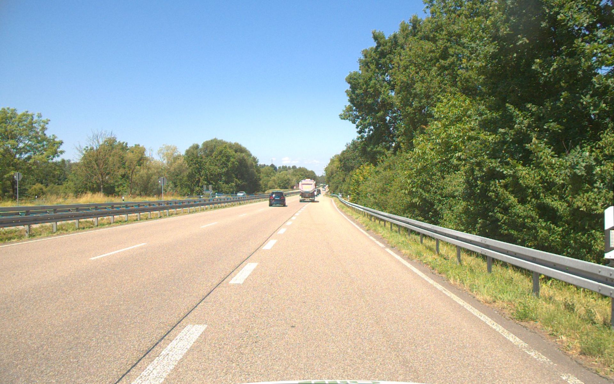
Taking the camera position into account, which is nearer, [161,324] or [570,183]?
[161,324]

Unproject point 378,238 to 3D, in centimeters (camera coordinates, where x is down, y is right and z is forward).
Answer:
(172, 241, 1886)

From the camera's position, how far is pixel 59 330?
5894 millimetres

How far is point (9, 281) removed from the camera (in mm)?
9200

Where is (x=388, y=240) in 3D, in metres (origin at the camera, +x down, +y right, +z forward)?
(1.60, 2.51, 16.87)

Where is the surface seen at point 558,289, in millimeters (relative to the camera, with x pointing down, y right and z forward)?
(1556, 4007, 8389)

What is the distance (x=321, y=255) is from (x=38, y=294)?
704 centimetres

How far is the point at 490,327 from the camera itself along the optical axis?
6.13 m

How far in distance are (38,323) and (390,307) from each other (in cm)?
448

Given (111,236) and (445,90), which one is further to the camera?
(445,90)

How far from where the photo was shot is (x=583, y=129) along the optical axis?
1314 centimetres

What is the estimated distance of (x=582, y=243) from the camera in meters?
9.62

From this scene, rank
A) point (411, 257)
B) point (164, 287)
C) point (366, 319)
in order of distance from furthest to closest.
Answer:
point (411, 257), point (164, 287), point (366, 319)

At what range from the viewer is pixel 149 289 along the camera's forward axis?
8.45m

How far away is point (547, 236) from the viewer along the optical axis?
412 inches

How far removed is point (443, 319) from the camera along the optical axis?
6.57 m

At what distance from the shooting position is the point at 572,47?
11.2 metres

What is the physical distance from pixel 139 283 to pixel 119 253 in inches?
192

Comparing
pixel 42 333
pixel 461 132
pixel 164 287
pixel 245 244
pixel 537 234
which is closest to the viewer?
pixel 42 333

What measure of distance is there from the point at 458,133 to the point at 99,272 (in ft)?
42.3

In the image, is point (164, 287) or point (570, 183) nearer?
point (164, 287)

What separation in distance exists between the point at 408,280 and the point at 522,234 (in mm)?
3323

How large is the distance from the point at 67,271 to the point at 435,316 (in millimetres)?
7427
